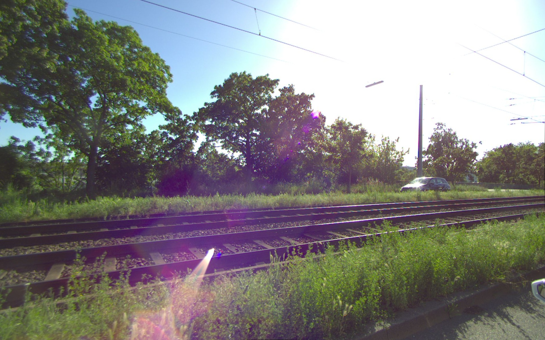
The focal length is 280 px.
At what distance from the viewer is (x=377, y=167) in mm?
35605

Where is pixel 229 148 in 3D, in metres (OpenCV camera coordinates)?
(-4.92, -2.45, 30.26)

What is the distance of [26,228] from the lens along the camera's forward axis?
653cm

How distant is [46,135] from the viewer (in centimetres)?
2456

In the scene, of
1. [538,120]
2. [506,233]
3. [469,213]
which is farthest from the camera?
[538,120]

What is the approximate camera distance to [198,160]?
26.5 meters

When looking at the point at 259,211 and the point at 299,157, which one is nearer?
the point at 259,211

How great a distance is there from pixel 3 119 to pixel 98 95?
17.8 ft

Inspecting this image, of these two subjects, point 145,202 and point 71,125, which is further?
point 71,125

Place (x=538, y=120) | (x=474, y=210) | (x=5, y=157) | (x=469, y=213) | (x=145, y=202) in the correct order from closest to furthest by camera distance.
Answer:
(x=145, y=202)
(x=469, y=213)
(x=474, y=210)
(x=5, y=157)
(x=538, y=120)

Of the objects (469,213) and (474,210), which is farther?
(474,210)

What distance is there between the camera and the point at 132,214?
27.3 ft

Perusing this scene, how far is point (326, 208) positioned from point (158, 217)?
20.4 feet

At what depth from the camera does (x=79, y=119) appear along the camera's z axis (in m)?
19.5

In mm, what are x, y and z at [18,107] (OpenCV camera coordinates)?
(-15082, -3646, 16428)

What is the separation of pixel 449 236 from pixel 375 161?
113ft

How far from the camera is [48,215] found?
7589mm

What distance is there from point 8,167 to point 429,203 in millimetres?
25718

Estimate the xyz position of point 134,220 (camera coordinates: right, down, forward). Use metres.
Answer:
(-3.87, 1.30, 7.74)

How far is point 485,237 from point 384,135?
114ft

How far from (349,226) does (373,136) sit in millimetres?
31128

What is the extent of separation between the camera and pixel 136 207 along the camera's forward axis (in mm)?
8842

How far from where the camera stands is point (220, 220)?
8.63 meters
